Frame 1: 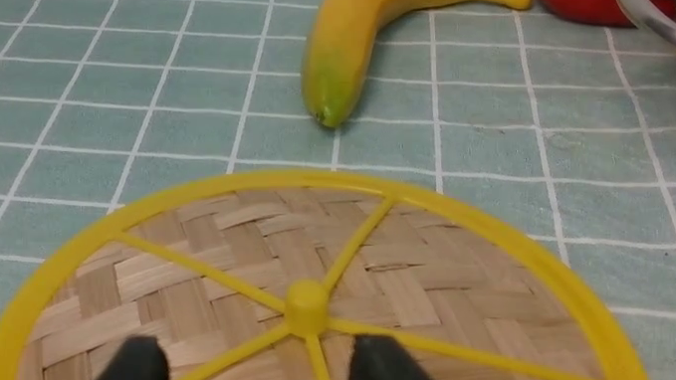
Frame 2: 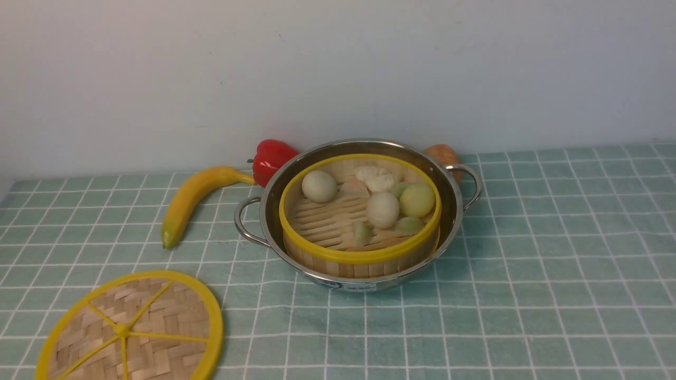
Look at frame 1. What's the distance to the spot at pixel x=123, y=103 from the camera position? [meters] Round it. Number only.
0.44

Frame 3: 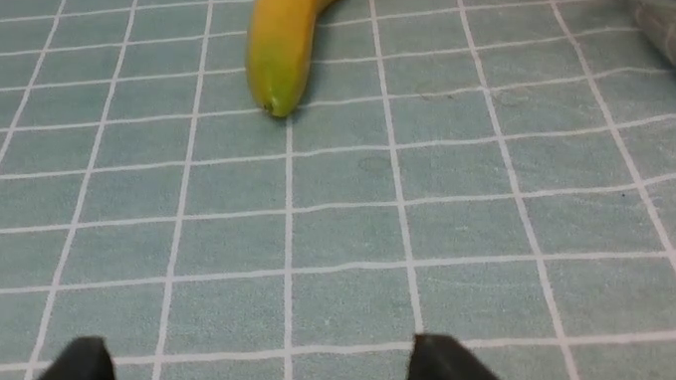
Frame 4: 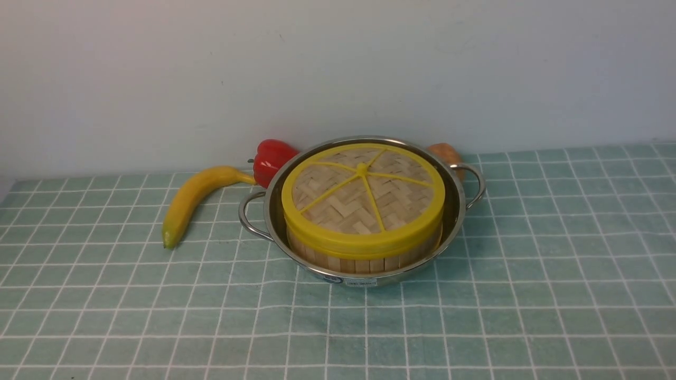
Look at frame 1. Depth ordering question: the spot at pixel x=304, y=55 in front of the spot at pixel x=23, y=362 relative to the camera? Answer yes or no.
No.

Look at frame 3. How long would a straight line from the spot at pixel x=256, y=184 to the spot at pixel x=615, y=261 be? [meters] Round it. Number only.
0.14

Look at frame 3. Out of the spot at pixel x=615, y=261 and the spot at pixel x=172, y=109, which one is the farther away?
spot at pixel x=172, y=109

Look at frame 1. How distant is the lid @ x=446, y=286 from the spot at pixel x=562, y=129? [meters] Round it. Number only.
0.15

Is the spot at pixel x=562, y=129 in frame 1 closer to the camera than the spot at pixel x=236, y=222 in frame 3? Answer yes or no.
No.

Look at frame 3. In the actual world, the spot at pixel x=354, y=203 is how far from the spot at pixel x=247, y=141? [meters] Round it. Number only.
0.07

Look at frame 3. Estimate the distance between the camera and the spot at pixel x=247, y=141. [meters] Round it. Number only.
0.41

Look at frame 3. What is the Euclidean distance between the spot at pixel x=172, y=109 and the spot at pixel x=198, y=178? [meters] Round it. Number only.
0.06

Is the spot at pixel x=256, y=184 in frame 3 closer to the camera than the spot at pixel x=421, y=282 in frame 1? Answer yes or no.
No.

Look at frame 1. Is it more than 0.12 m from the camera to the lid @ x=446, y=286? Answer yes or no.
Yes.

